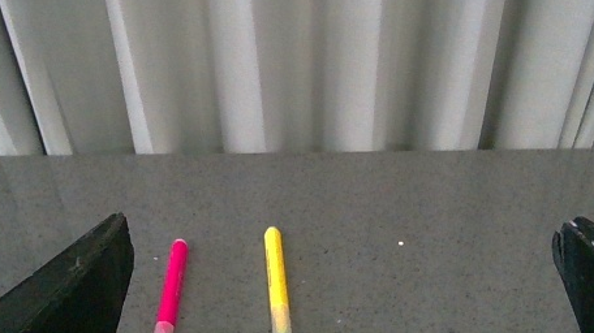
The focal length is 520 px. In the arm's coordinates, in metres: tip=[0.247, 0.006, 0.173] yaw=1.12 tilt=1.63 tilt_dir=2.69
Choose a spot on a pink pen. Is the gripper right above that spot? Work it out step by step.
Pink pen: at (169, 301)
Spot straight below the gripper: below the picture
Error right in the picture ≈ -0.121 m
Error up in the picture ≈ 0.239 m
Picture right, in the arm's axes = (cos(yaw), sin(yaw)) = (cos(1.12), sin(1.12)) = (0.436, 0.900)
Picture up, in the arm's axes = (-sin(yaw), cos(yaw)) = (-0.900, 0.436)
Move = error right * picture right + error up * picture up = -0.121 * (0.436, 0.900) + 0.239 * (-0.900, 0.436) = (-0.268, -0.005) m
New position = tip + move = (0.247, 0.006) + (-0.268, -0.005) = (-0.021, 0.001) m
Distance to move = sqrt((-0.268)^2 + (-0.005)^2) = 0.268 m
Lined up (within 0.02 m)? 0.268 >= 0.02, so no
